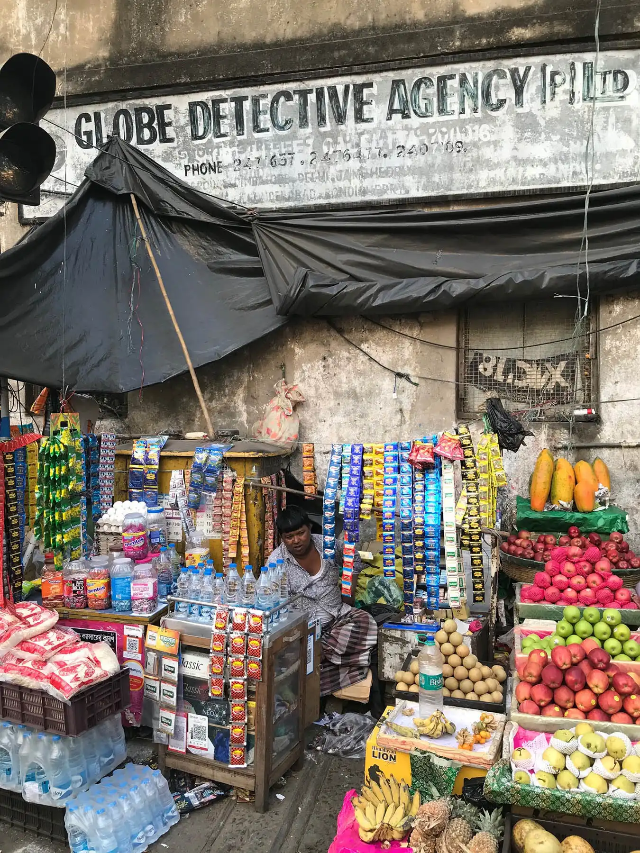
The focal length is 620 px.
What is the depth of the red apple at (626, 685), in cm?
300.0
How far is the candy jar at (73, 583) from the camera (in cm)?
417.2
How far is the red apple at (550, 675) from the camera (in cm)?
310.7
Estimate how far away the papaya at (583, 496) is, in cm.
491.8
